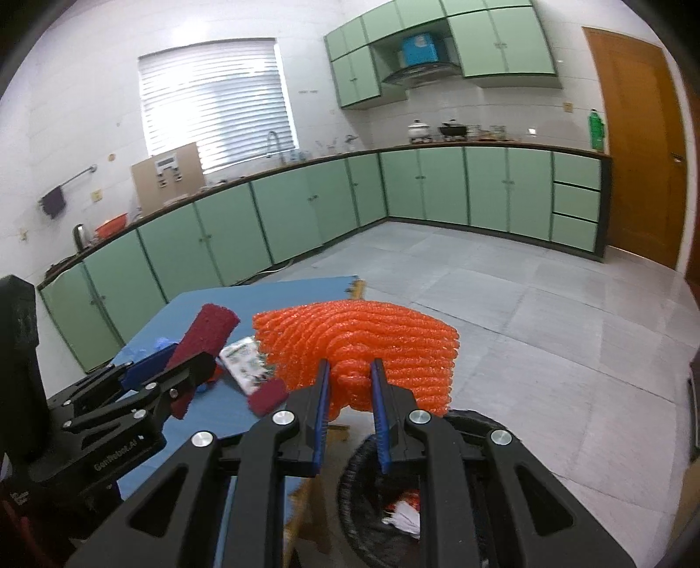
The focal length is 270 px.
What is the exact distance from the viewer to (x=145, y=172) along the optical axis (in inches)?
51.86

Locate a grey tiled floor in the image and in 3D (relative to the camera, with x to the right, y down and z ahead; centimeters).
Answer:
(524, 306), at (86.3, 4.2, 113.3)

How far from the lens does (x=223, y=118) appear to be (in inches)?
70.24

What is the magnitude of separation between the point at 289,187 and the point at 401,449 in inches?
82.73

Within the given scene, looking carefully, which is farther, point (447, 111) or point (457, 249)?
point (447, 111)

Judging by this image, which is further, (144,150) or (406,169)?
(406,169)

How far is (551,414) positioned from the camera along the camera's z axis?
2.086ft

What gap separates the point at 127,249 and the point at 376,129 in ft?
9.519

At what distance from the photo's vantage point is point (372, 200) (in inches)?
99.29

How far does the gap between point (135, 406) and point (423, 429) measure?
0.129 metres

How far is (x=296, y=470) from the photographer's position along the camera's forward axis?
0.061 m

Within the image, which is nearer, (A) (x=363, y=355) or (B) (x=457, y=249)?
(A) (x=363, y=355)

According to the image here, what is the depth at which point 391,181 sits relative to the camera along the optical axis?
8.069ft

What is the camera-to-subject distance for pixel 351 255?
207.5cm

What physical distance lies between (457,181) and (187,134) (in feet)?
7.546

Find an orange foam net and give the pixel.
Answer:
[362,345]

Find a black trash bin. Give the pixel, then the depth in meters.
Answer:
(362, 494), 0.399 meters

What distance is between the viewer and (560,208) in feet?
4.556

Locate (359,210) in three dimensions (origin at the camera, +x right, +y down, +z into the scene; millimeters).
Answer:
(88, -821, 2444)

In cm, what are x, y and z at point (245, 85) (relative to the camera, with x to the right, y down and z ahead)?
(-97.6, -198.2, 177.6)
